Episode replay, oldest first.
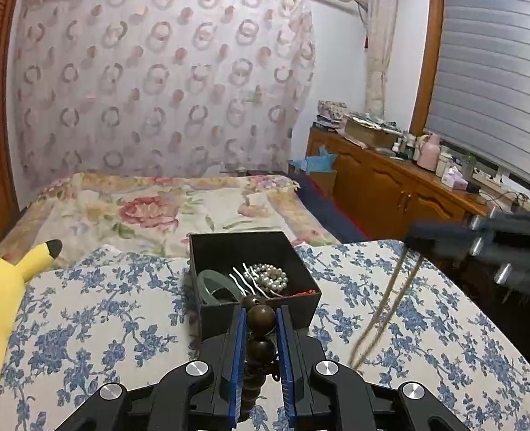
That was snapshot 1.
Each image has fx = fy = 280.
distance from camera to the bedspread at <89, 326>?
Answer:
About 10.0in.
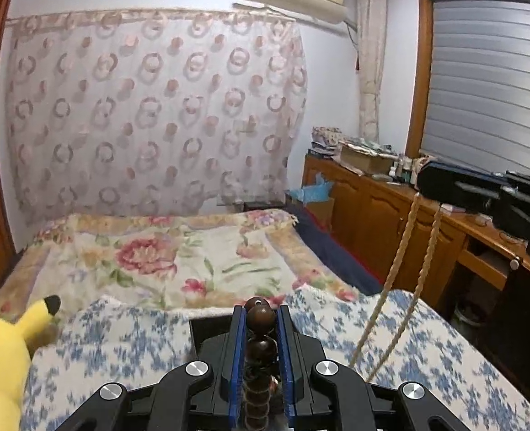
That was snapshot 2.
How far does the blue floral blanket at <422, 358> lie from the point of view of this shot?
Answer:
Roughly 13.6in from the viewpoint.
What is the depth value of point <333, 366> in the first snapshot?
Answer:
Depth: 2.9in.
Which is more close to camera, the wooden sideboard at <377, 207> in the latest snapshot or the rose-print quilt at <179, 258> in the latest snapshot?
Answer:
The rose-print quilt is the nearer one.
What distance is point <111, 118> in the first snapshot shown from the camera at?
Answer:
Approximately 67.5in.
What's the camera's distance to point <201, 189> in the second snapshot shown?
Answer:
84.4in or so.
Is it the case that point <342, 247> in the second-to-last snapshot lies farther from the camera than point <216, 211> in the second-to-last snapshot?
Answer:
No
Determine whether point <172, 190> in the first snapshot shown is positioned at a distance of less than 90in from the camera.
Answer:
Yes
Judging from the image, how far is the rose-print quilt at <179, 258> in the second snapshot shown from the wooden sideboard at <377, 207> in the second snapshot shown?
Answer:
48.4in
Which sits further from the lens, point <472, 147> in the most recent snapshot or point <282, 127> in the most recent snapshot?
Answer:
Point <282, 127> in the most recent snapshot is the more distant one.
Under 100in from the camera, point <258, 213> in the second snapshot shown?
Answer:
Yes
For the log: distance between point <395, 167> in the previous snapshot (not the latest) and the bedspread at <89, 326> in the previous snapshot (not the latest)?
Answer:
Approximately 66.8in.
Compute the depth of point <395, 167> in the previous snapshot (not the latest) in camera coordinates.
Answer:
The depth is 61.7in.
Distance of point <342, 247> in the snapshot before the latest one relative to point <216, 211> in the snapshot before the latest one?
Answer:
About 30.7in apart.
